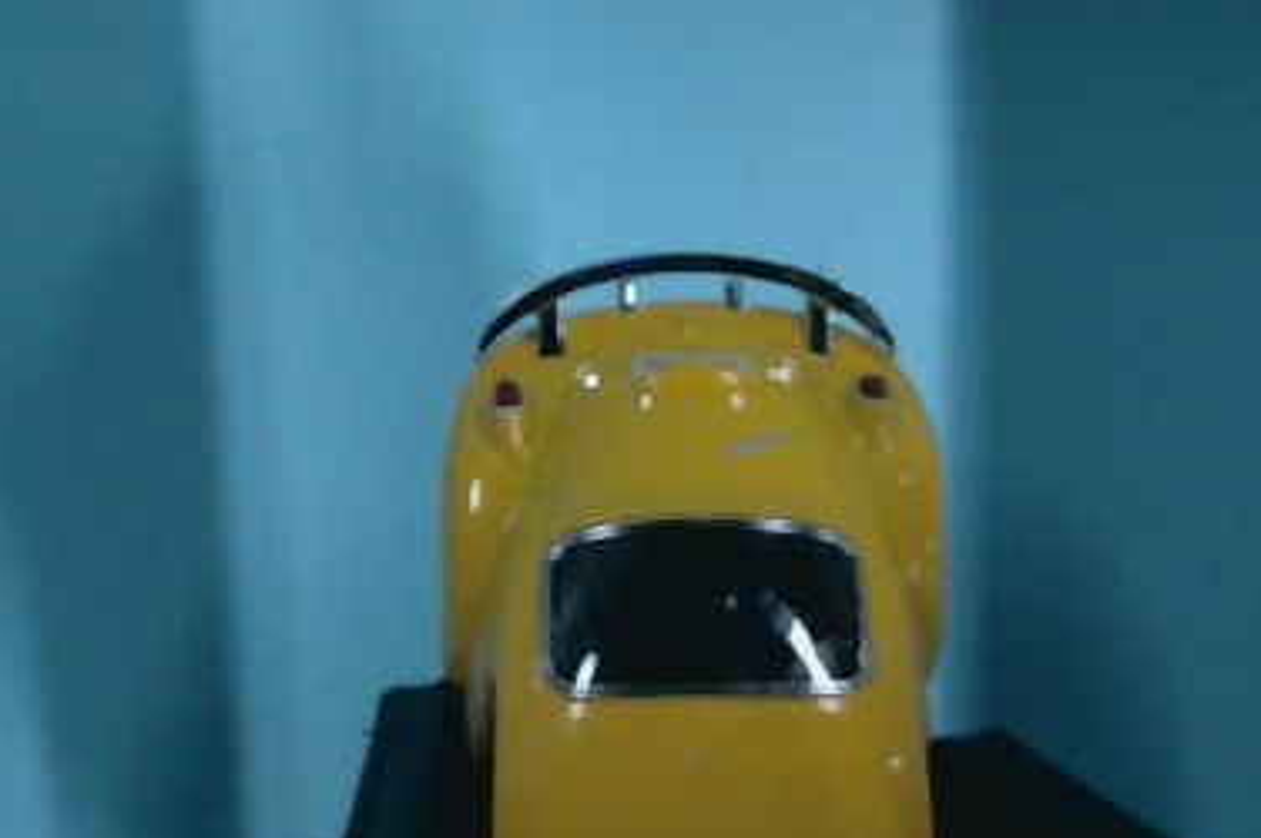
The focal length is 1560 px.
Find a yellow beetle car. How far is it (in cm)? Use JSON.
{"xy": [692, 481], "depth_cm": 13.8}
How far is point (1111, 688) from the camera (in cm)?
22.3
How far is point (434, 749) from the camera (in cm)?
14.1
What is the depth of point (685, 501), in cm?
13.6
